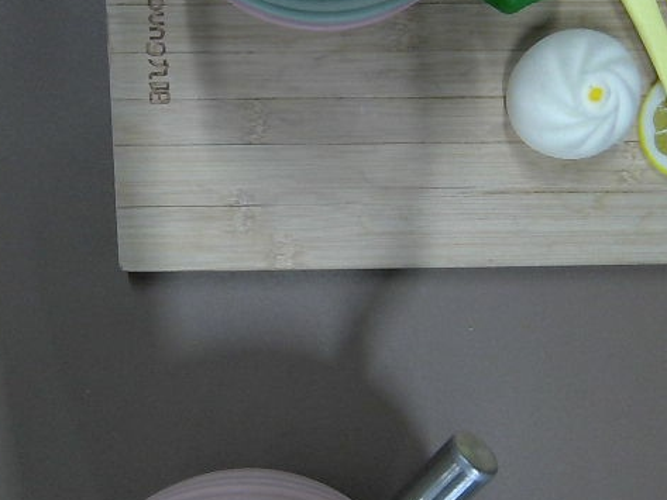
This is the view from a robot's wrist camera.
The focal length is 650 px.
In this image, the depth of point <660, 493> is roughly 15.0 inches.
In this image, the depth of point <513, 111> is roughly 12.1 inches.
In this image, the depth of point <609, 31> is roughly 12.5 inches.
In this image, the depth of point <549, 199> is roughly 13.1 inches.
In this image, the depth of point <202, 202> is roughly 12.7 inches.
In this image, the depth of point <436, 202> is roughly 13.0 inches.
